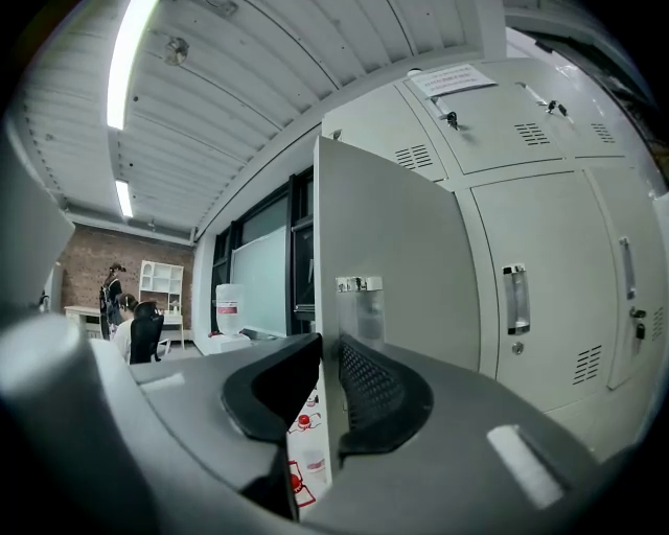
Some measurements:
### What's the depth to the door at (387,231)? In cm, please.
13.8

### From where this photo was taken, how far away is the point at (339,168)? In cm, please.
13.2

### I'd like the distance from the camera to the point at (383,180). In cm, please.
14.8

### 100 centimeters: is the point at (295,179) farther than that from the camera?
yes

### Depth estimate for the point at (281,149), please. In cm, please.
139.3

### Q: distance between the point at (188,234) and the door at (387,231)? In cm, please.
480.9

